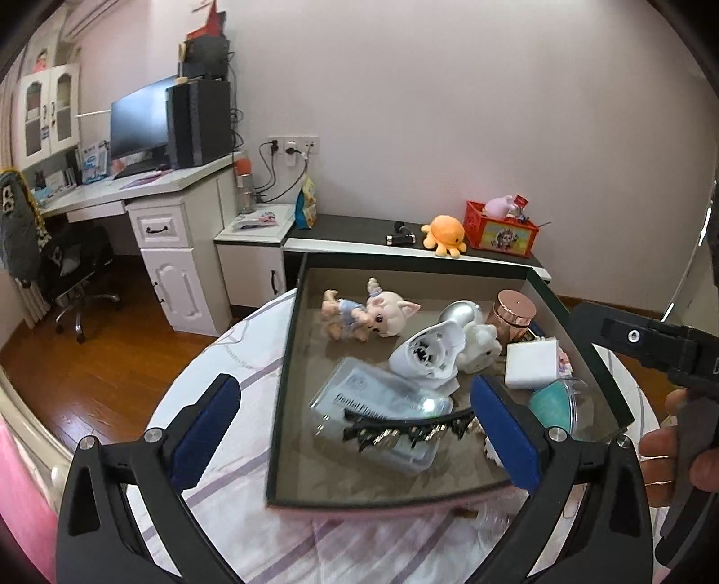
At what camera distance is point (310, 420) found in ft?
0.63

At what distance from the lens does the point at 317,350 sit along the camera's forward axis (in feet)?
0.82

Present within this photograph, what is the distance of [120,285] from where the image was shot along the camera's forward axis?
139.2 centimetres

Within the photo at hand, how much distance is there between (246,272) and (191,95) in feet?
2.58

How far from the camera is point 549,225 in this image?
124.9cm

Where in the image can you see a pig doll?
[373,312]

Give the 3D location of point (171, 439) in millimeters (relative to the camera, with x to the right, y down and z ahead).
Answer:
(-53, 42, 61)

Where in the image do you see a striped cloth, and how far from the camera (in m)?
(234, 485), 0.144 m

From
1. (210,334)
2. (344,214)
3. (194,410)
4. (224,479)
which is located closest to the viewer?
(194,410)

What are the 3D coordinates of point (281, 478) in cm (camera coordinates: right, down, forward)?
(-4.0, 10.2, 12.6)

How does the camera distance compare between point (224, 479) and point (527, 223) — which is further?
point (527, 223)

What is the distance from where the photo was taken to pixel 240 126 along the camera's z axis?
107.8 centimetres

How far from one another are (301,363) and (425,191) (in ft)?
3.98

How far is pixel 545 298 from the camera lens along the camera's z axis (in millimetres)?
270

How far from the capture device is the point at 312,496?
146 millimetres

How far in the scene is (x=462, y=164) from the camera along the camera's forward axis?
1133mm

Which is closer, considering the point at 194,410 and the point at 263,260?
the point at 194,410

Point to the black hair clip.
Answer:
(407, 430)

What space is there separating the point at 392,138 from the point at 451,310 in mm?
1120

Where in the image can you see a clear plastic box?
[382,407]

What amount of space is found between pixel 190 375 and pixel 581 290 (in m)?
2.18
